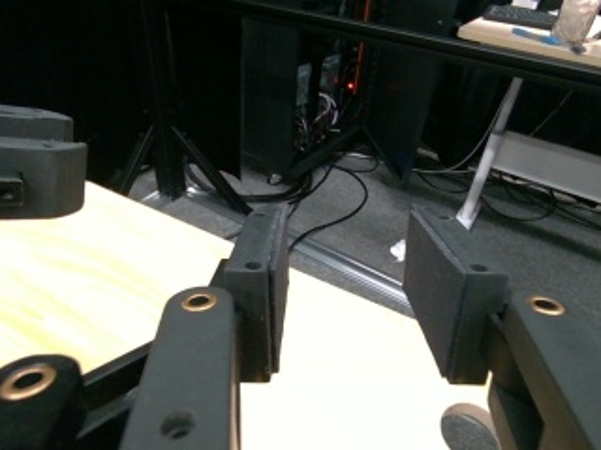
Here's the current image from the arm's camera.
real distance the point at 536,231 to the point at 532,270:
25.6cm
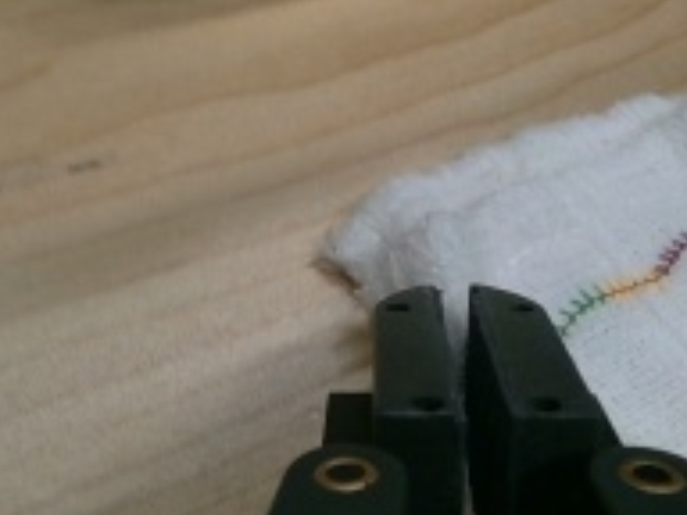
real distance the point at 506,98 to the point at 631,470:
10.4cm
